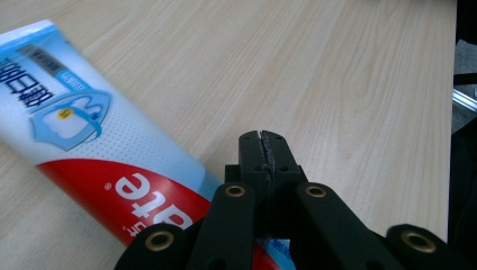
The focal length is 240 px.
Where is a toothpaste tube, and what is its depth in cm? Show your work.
Position in the image: (73, 126)
Edge pixels: (51, 178), (126, 99)
Size in pixels = √((126 − 51)² + (178 − 99)²) = 109 px
Physical size ≈ 4.4 cm
Distance = focal length × physical size / size in pixels = 240 × 4.4 / 109 = 9.7 cm
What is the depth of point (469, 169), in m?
0.258
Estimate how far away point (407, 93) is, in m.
0.179
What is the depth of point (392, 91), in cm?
17.7
